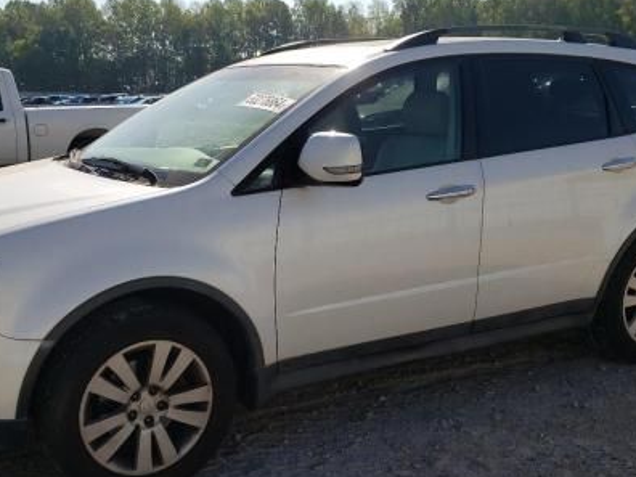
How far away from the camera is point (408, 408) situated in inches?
165

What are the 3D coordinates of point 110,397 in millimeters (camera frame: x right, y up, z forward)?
(-783, -599, 3152)

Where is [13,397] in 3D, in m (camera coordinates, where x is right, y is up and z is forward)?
(-1.09, -0.57, 2.99)

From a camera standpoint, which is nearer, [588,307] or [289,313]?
[289,313]

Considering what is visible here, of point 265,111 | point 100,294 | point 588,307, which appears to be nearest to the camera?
point 100,294

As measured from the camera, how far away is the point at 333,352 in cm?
372

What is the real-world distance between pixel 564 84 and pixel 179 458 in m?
2.74

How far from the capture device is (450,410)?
4.17m

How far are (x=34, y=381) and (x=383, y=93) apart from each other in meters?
1.97

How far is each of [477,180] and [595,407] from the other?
1293 mm

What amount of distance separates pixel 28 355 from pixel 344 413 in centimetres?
170

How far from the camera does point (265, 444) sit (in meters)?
3.81

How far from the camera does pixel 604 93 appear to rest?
4652mm

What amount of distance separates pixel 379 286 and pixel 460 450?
0.80 meters

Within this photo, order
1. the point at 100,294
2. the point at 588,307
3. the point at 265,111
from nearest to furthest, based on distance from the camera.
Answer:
the point at 100,294 → the point at 265,111 → the point at 588,307

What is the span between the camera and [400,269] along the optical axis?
3.80 meters

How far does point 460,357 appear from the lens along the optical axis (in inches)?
192

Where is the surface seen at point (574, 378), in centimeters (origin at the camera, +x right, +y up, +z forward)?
(137, -75, 463)

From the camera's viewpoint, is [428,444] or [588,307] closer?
[428,444]

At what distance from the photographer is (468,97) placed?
4135mm

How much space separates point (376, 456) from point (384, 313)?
24.6 inches

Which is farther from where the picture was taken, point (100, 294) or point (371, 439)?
point (371, 439)

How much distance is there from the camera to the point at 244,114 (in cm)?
386
